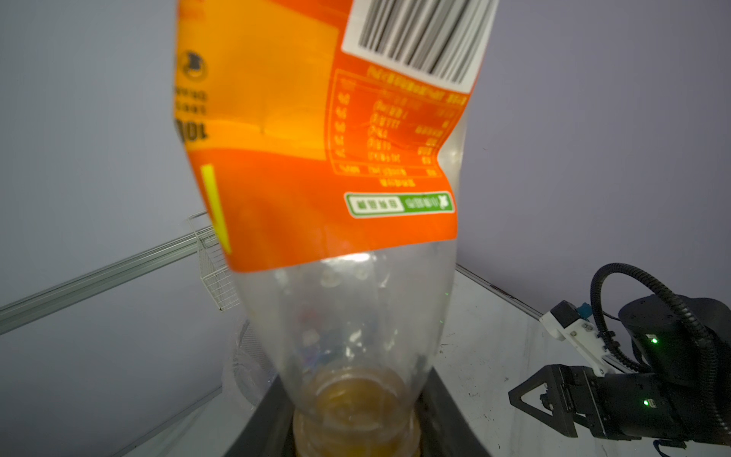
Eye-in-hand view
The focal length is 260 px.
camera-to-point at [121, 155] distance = 44.9 centimetres.
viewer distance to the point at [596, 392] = 29.5 centimetres.
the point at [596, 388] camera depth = 29.8 centimetres.
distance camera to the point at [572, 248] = 61.2 centimetres.
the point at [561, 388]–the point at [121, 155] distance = 73.3 centimetres.
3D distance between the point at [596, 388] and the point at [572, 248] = 41.0 centimetres.
